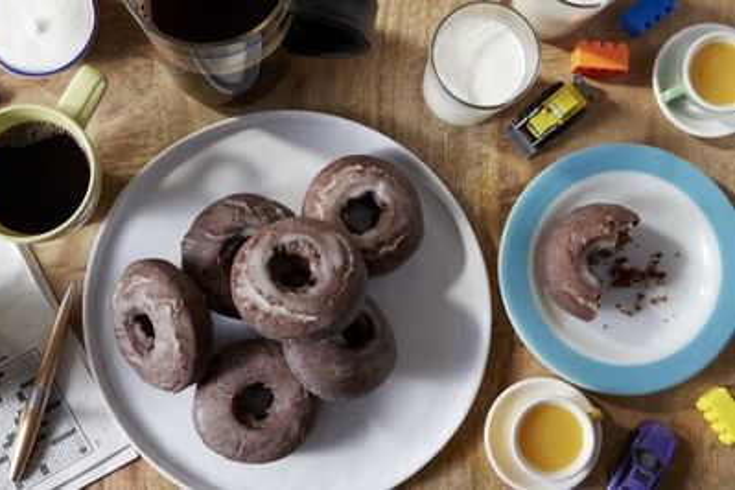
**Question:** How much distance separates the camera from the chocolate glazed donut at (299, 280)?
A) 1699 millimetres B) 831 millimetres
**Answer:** B)

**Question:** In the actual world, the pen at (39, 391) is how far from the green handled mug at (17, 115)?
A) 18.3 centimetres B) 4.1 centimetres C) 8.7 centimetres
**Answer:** A)

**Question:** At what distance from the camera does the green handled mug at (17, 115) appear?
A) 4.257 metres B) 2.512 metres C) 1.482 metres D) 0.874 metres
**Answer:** D)

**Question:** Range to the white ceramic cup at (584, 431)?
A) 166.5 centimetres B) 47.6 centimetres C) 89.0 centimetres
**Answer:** C)

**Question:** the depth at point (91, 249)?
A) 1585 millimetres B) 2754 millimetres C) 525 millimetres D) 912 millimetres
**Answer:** D)

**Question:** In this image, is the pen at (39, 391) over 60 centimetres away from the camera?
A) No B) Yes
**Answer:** B)

